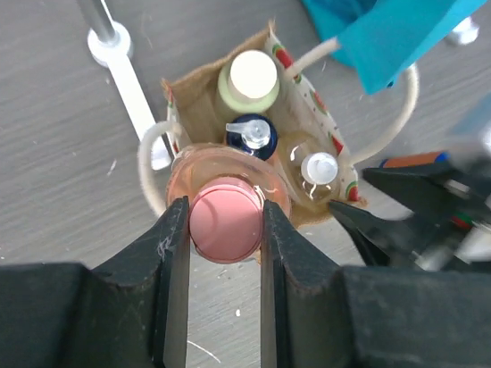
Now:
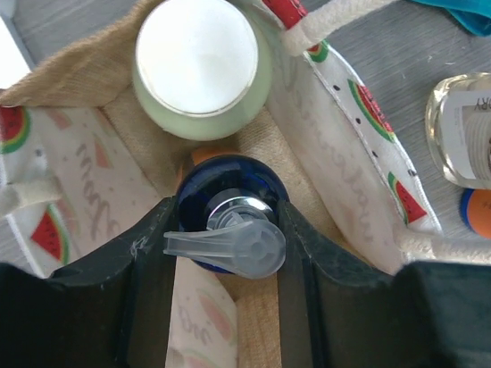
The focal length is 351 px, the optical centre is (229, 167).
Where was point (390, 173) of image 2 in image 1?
[328, 131]
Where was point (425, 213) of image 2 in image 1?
[342, 146]
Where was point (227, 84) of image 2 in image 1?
[263, 85]
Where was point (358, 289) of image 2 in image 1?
on the gripper
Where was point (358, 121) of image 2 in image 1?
[314, 109]
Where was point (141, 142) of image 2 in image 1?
[196, 133]
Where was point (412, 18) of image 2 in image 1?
[350, 77]
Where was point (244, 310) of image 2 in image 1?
hidden
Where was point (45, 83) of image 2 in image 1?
[185, 82]
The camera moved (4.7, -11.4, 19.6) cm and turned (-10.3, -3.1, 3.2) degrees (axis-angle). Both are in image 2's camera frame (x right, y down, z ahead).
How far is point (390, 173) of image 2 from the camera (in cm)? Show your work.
In image 1: (328, 131)
Lens distortion: small
With the camera's turn undone = (328, 131) rotated by (10.3, 3.1, -3.2) degrees = (349, 58)
Parallax in y = 58 - 173 = -115 px
Pixels from centre = 58 - 167 = -109 px
Depth = (focal length × move down - pixels from centre × move ahead) / parallax = (351 × (-11.4) - (-109) × 19.6) / (-115) = (-4001.4 - (-2136.4)) / (-115) = -1865 / (-115) = 16.2 cm
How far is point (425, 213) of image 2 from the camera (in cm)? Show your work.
In image 1: (342, 146)
Lens distortion: small
With the camera's turn undone = (342, 146) rotated by (10.3, 3.1, -3.2) degrees = (364, 73)
Parallax in y = 73 - 213 = -140 px
Pixels from centre = 73 - 167 = -94 px
Depth = (focal length × move down - pixels from centre × move ahead) / parallax = (351 × (-11.4) - (-94) × 19.6) / (-140) = (-4001.4 - (-1842.4)) / (-140) = -2159 / (-140) = 15.4 cm
